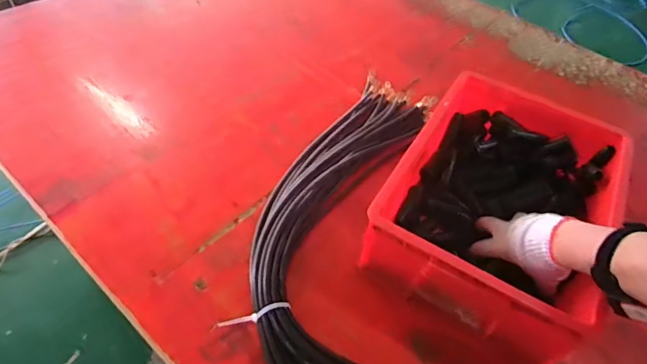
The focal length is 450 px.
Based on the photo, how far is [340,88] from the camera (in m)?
0.984

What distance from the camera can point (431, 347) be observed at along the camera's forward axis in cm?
64.1

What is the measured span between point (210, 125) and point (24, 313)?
0.934m

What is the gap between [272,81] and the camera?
996 millimetres

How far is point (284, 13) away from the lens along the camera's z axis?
1172 mm

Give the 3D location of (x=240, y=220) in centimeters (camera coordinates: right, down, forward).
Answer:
(-13.6, 6.3, 74.8)

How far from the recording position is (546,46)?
1.135 meters

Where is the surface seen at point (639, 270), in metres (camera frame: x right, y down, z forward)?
(0.308, 0.086, 0.438)

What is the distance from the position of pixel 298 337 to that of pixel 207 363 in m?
0.125

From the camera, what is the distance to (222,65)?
1.010 meters

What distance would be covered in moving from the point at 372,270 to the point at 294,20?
0.744m

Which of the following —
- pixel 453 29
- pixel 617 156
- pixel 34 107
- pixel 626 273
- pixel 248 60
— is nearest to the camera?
pixel 626 273

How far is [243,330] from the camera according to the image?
0.644 m

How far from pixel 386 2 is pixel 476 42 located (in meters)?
0.277

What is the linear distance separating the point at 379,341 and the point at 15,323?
1200 mm

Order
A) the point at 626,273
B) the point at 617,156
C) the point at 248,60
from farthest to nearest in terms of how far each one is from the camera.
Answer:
the point at 248,60 → the point at 617,156 → the point at 626,273

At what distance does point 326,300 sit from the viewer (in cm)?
67.3

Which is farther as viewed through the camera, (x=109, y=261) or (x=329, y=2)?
(x=329, y=2)

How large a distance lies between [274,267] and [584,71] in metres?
0.947

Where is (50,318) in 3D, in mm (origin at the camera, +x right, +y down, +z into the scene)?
(-774, 385, 1336)

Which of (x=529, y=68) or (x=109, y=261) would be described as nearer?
(x=109, y=261)

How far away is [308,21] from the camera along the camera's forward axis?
1.162 meters

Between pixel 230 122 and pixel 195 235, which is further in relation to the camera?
pixel 230 122
